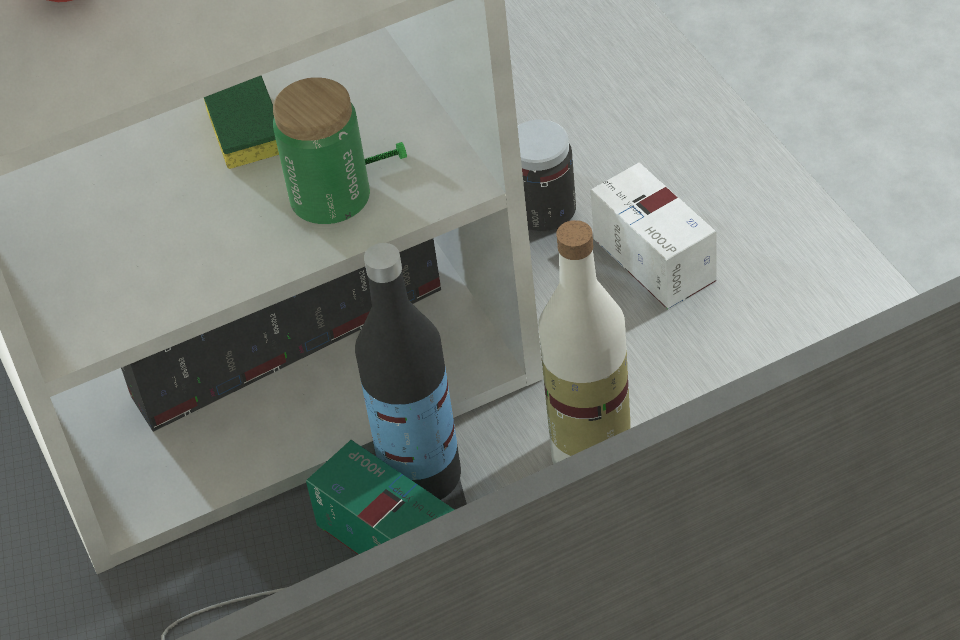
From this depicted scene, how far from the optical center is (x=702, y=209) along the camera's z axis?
217.5 centimetres

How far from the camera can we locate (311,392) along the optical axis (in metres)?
2.033

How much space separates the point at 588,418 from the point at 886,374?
17.16 inches

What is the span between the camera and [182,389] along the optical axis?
200.0 cm

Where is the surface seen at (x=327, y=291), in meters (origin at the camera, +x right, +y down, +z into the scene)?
(-0.146, -0.027, 2.018)

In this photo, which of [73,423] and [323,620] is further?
[73,423]

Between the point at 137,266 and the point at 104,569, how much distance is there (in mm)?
303

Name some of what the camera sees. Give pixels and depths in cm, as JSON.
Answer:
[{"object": "bolt", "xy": [397, 151], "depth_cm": 187.3}, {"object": "bottle", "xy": [405, 381], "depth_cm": 181.9}]

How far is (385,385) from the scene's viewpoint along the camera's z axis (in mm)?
1825

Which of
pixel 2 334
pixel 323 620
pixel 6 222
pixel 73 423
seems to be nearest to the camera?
pixel 323 620

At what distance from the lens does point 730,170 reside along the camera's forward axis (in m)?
2.208

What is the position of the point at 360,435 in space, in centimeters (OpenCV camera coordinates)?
(-11.3, 11.0, 199.3)

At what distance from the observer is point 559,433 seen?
1.915m

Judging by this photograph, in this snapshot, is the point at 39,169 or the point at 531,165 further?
the point at 531,165

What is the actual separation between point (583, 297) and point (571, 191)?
376 mm

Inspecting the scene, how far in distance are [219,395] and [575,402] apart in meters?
0.377

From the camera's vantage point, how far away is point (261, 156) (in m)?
1.888

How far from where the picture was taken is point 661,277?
2.063 meters
